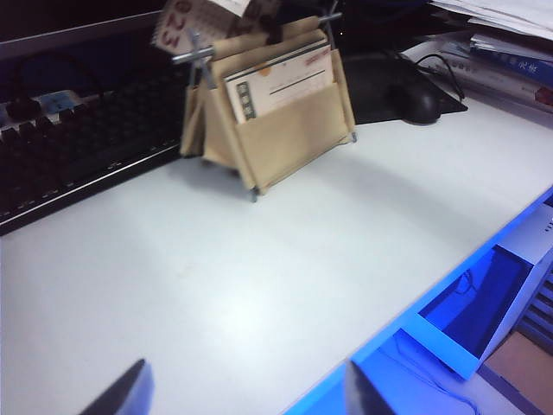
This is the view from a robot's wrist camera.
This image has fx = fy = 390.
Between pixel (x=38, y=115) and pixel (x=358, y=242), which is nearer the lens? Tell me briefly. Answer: Pixel (x=358, y=242) is nearer.
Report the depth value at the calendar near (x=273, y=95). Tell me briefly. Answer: About 0.406 meters from the camera.
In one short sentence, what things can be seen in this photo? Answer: A desk holds a keyboard, a mouse, a small stand with a calendar and a pocket of papers, and some stacked books or papers.
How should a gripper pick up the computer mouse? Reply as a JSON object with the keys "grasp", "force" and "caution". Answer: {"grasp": "close the fingers on its two sides from above", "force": "gentle", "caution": "avoid pressing the buttons or pulling on a cable"}
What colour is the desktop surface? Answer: White
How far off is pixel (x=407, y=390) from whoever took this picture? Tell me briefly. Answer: 1.009 meters, roughly.
